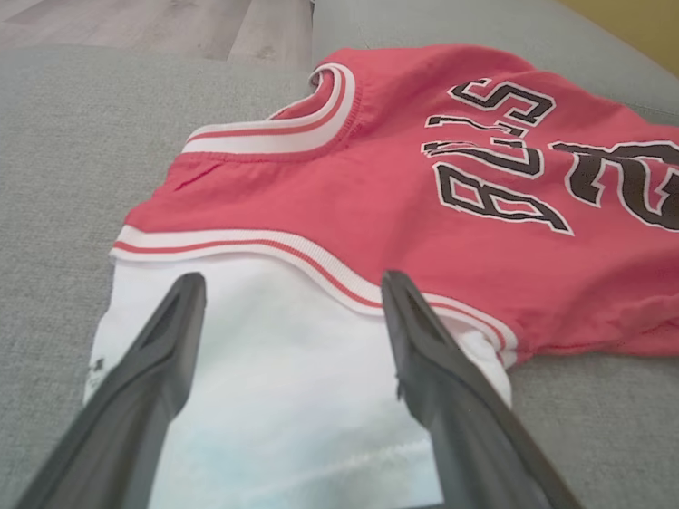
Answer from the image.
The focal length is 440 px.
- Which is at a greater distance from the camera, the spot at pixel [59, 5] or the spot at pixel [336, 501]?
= spot at pixel [59, 5]
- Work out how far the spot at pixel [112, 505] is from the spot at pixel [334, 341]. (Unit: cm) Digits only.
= 10.3
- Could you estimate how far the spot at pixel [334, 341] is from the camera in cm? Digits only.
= 15.6
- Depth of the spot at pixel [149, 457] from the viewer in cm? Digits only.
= 7.0
